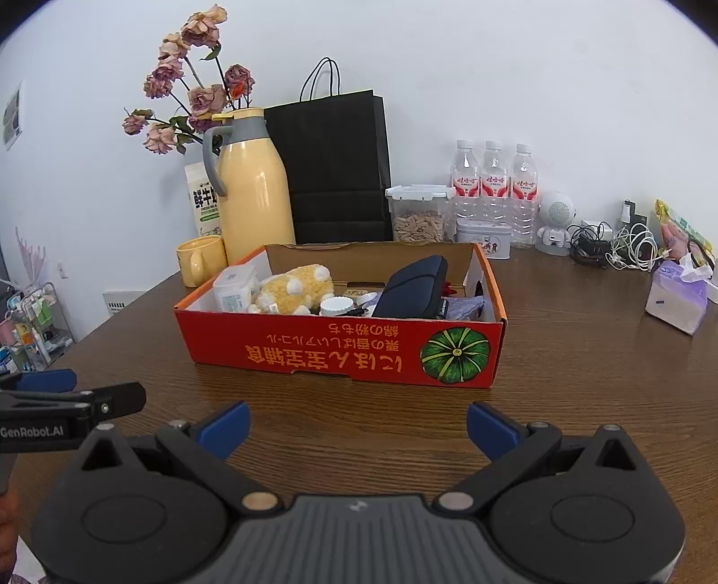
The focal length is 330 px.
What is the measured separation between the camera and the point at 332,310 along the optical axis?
35.8cm

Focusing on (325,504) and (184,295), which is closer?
(325,504)

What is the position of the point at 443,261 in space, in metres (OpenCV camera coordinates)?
(0.091, -0.069, 0.354)

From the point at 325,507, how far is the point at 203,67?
1.013 metres

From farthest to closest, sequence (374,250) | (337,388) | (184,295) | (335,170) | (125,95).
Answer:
(125,95) > (335,170) > (184,295) > (374,250) > (337,388)

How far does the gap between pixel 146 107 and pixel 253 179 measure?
663mm

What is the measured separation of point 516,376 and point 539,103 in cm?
61.4

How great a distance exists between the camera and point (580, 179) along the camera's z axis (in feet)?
1.892

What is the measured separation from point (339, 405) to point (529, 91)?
72.0 centimetres

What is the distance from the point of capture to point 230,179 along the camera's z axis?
51.1 cm

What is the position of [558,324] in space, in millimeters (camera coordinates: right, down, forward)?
(253, 0, 373)

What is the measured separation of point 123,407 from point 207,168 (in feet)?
1.512

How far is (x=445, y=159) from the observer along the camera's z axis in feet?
2.118

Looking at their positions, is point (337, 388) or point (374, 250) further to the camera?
point (374, 250)

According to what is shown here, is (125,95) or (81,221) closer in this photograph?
(125,95)

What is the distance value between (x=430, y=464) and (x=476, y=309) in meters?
0.164

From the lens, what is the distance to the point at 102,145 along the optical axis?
801 millimetres

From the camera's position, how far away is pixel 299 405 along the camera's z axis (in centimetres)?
29.2

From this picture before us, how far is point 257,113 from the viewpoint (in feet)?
1.627

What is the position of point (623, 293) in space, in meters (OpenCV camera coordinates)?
(0.452, -0.054, 0.439)

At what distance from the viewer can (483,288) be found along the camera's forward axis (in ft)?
1.149

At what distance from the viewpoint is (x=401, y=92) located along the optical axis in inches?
23.29

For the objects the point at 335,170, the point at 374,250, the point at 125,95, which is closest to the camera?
the point at 374,250
